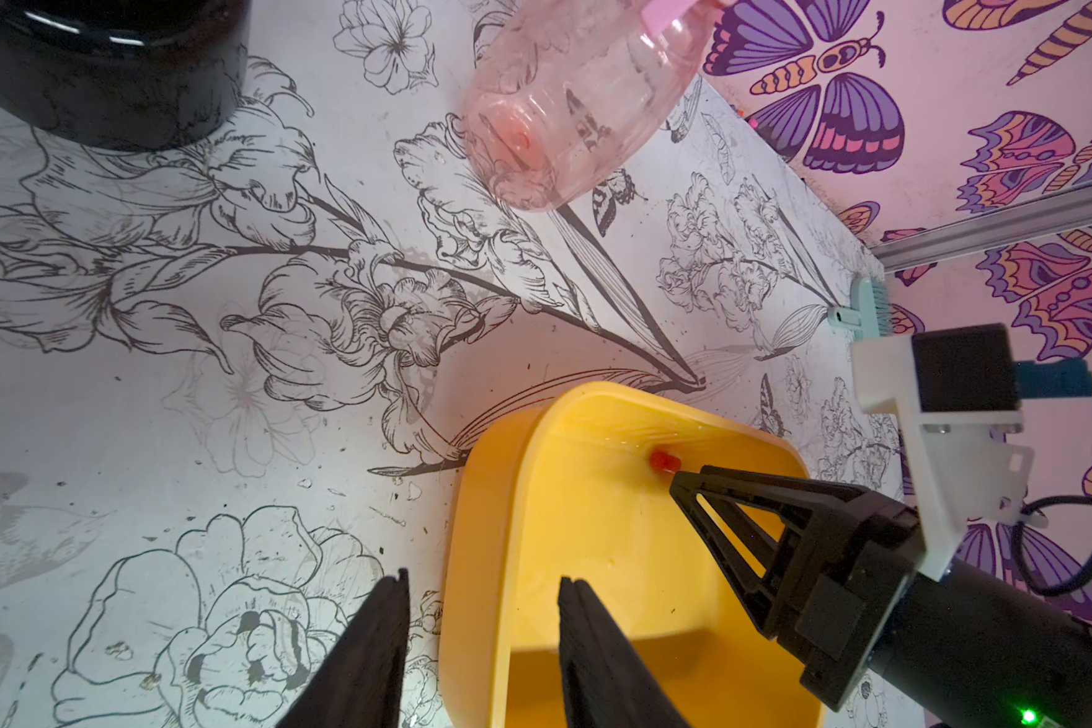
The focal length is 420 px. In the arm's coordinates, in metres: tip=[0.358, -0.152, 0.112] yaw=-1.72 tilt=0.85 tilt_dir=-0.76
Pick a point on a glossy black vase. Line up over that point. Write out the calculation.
Glossy black vase: pixel (119, 73)
Where the gripper would land: (357, 534)
Error right in the picture ≈ -0.090 m
Error up in the picture ≈ 0.134 m
Picture right, in the arm's axes = (cos(yaw), sin(yaw)) = (cos(-1.72), sin(-1.72)) = (-0.149, -0.989)
Picture up, in the arm's axes = (-sin(yaw), cos(yaw)) = (0.989, -0.149)
Move = error right × picture right + error up × picture up = -0.090 × (-0.149, -0.989) + 0.134 × (0.989, -0.149) = (0.146, 0.069) m
Goal = tip + move = (0.358, -0.152) + (0.146, 0.069) = (0.504, -0.083) m
Distance to move = √(0.146² + 0.069²) = 0.161 m
Lined up to begin with (within 0.02 m)? 0.161 ≥ 0.02, so no
